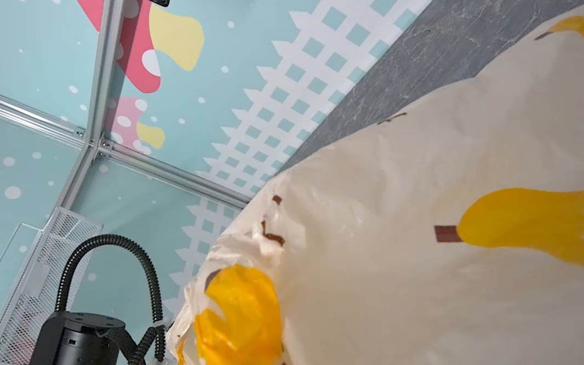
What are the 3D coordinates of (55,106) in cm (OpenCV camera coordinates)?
(-53.4, -15.8, 80.0)

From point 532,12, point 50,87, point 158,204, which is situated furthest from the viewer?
point 158,204

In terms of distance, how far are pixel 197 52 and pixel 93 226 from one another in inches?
15.53

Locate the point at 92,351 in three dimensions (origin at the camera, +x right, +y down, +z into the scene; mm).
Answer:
(-178, 141, 311)

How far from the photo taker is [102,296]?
2.421ft

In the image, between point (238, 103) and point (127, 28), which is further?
point (238, 103)

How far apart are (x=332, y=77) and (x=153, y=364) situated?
1.787 feet

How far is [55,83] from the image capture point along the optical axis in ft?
2.465

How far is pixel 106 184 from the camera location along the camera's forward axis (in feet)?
2.766

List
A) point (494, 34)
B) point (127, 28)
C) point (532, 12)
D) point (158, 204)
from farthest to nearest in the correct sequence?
point (158, 204) → point (127, 28) → point (494, 34) → point (532, 12)

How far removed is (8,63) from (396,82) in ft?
2.456

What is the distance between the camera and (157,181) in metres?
0.921

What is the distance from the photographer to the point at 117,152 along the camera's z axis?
34.22 inches

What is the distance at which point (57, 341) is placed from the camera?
1.010 ft

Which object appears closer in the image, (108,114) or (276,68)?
(276,68)

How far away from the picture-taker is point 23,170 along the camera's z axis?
75.7cm

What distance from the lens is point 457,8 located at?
0.492 metres

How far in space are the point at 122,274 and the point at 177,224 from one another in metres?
0.173

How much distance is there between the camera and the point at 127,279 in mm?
780

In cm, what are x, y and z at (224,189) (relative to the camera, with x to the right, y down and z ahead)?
(-18.6, 1.9, 98.9)

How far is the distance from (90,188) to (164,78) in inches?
12.04

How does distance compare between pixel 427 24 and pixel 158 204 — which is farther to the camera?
pixel 158 204

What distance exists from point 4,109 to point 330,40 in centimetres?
71.3
